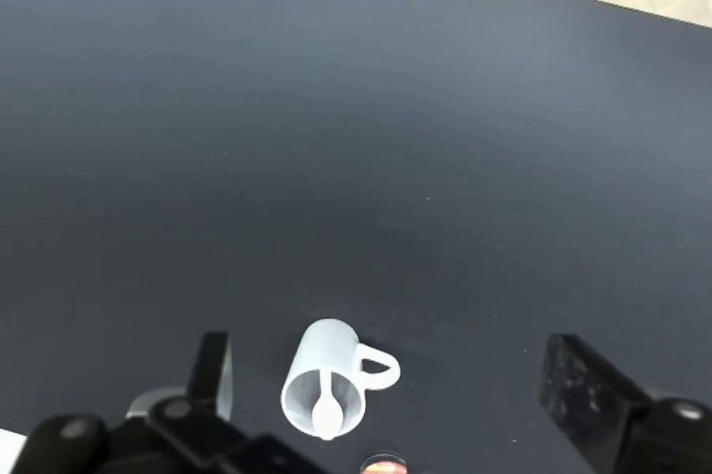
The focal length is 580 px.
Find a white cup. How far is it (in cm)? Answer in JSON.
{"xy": [332, 354], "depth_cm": 60.3}
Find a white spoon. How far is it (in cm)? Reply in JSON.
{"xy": [329, 415], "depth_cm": 61.1}
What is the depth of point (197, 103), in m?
0.624
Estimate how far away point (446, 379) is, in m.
0.701
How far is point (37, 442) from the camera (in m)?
0.104
